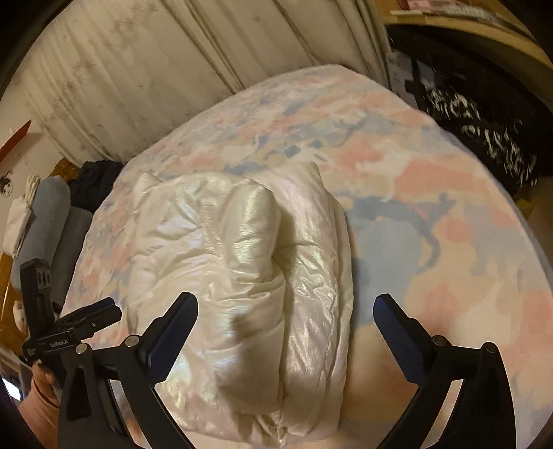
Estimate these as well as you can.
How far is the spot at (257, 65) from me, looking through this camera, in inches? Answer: The spot at (257, 65) sits about 40.2in away.
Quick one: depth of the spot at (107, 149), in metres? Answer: Maybe 1.272m.
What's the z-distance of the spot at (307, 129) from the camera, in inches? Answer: Depth: 19.9in.
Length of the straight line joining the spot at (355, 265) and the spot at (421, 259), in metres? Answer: Roughly 0.095m.
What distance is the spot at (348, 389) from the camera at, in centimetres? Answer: I'd estimate 18.4cm.
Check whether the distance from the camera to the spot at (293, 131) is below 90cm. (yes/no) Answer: yes
